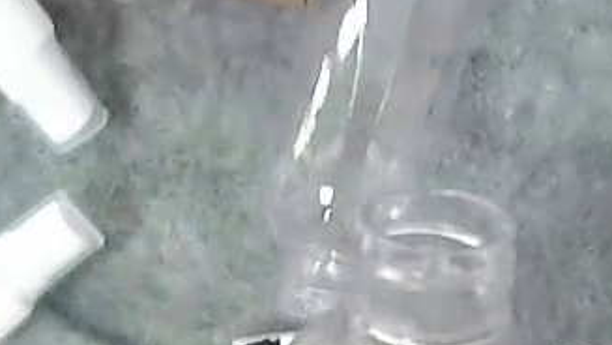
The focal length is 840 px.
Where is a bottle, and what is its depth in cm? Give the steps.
Position in the image: (386, 42)
Opposite edges: (297, 68), (439, 109)
Span in pixels = sqrt((439 - 297)**2 + (109 - 68)**2) = 148 px
Actual span ~ 4.1 cm
Depth = focal length * actual span / span in pixels = 840 * 4.1 / 148 = 23.3 cm
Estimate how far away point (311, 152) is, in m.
0.229
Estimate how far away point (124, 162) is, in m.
0.224
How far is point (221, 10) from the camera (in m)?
0.231
